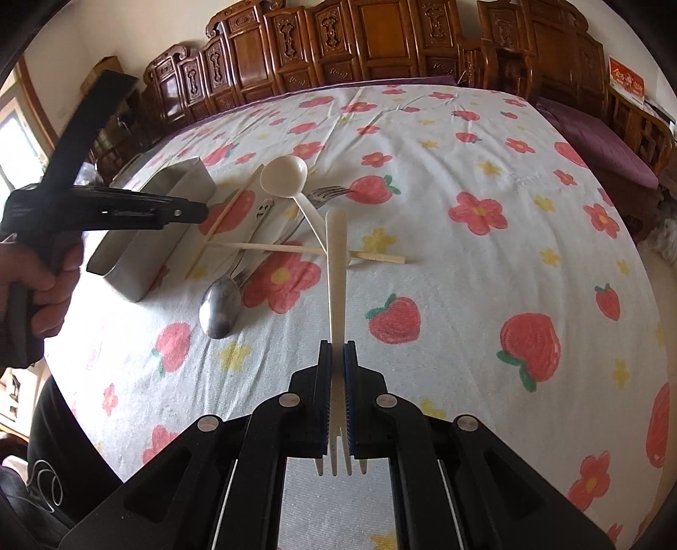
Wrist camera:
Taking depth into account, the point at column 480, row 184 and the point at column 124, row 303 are 43 cm apart.
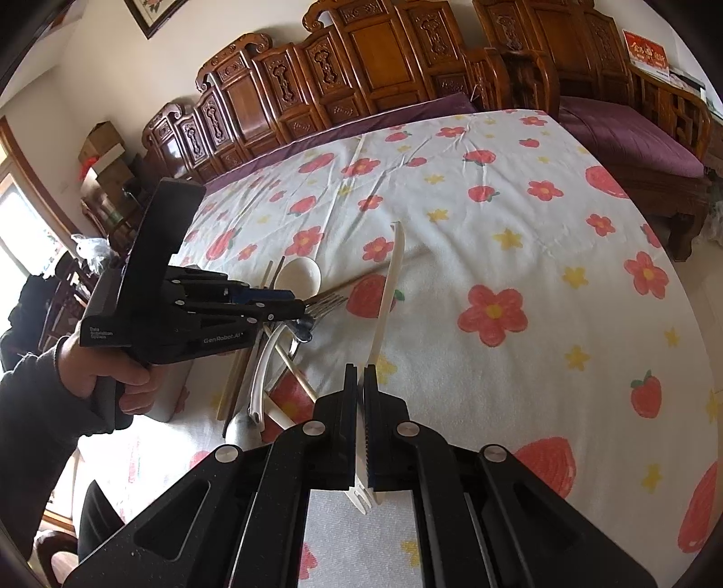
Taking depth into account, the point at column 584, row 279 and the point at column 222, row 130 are 166 cm apart.
